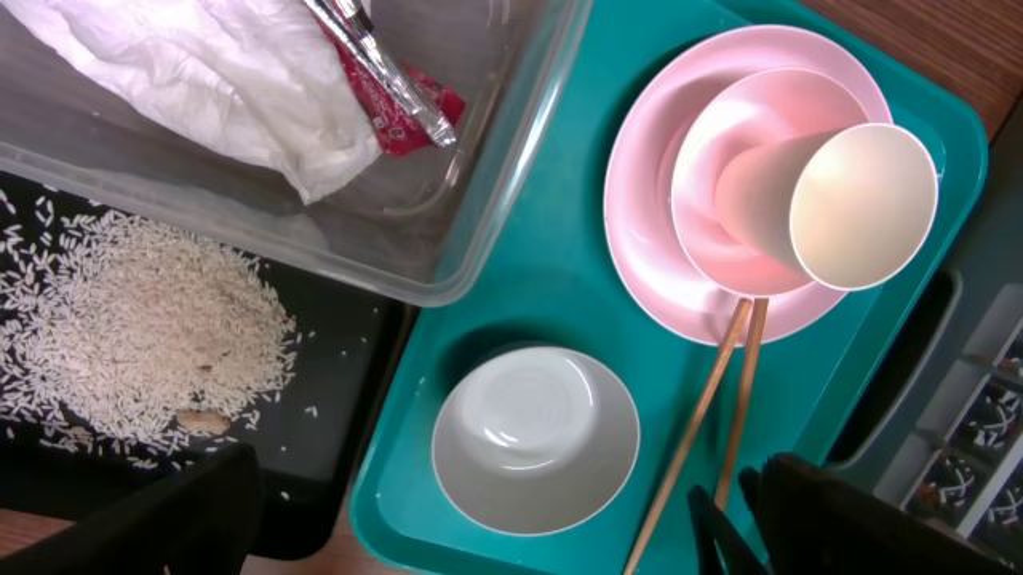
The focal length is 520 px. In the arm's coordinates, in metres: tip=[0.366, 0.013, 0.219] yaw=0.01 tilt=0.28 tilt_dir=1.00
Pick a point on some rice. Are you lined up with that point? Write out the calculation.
Rice: at (130, 334)
Going straight down, the gripper lands at: (466, 305)
Gap right in the picture ≈ -0.184 m
Gap up in the picture ≈ -0.039 m
Picture right, in the arm's axes = (cos(yaw), sin(yaw)) = (cos(0.01), sin(0.01)) = (1.000, 0.010)
Picture up, in the arm's axes = (-sin(yaw), cos(yaw)) = (-0.010, 1.000)
Move = gap right × picture right + gap up × picture up = -0.184 × (1.000, 0.010) + (-0.039) × (-0.010, 1.000) = (-0.184, -0.041) m
Goal = tip + move = (0.366, 0.013) + (-0.184, -0.041) = (0.182, -0.028) m
Distance to move = √((-0.184)² + (-0.041)²) = 0.189 m
Lined up (within 0.02 m)? 0.189 ≥ 0.02, so no
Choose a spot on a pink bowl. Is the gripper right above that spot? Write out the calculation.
Pink bowl: at (704, 155)
Going straight down, the gripper lands at: (466, 305)
Gap right in the picture ≈ 0.149 m
Gap up in the picture ≈ 0.065 m
Picture right, in the arm's axes = (cos(yaw), sin(yaw)) = (cos(0.01), sin(0.01)) = (1.000, 0.010)
Picture up, in the arm's axes = (-sin(yaw), cos(yaw)) = (-0.010, 1.000)
Move = gap right × picture right + gap up × picture up = 0.149 × (1.000, 0.010) + 0.065 × (-0.010, 1.000) = (0.148, 0.066) m
Goal = tip + move = (0.366, 0.013) + (0.148, 0.066) = (0.514, 0.079) m
Distance to move = √(0.148² + 0.066²) = 0.162 m
Lined up (within 0.02 m)? 0.162 ≥ 0.02, so no
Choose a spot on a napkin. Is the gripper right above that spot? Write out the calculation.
Napkin: at (194, 80)
Going straight down, the gripper lands at: (466, 305)
Gap right in the picture ≈ -0.119 m
Gap up in the picture ≈ 0.093 m
Picture right, in the arm's axes = (cos(yaw), sin(yaw)) = (cos(0.01), sin(0.01)) = (1.000, 0.010)
Picture up, in the arm's axes = (-sin(yaw), cos(yaw)) = (-0.010, 1.000)
Move = gap right × picture right + gap up × picture up = -0.119 × (1.000, 0.010) + 0.093 × (-0.010, 1.000) = (-0.120, 0.092) m
Goal = tip + move = (0.366, 0.013) + (-0.120, 0.092) = (0.246, 0.105) m
Distance to move = √((-0.120)² + 0.092²) = 0.151 m
Lined up (within 0.02 m)? 0.151 ≥ 0.02, so no
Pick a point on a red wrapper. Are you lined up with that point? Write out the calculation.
Red wrapper: at (392, 104)
Going straight down, the gripper lands at: (466, 305)
Gap right in the picture ≈ -0.031 m
Gap up in the picture ≈ 0.085 m
Picture right, in the arm's axes = (cos(yaw), sin(yaw)) = (cos(0.01), sin(0.01)) = (1.000, 0.010)
Picture up, in the arm's axes = (-sin(yaw), cos(yaw)) = (-0.010, 1.000)
Move = gap right × picture right + gap up × picture up = -0.031 × (1.000, 0.010) + 0.085 × (-0.010, 1.000) = (-0.032, 0.085) m
Goal = tip + move = (0.366, 0.013) + (-0.032, 0.085) = (0.334, 0.098) m
Distance to move = √((-0.032)² + 0.085²) = 0.091 m
Lined up (within 0.02 m)? 0.091 ≥ 0.02, so no
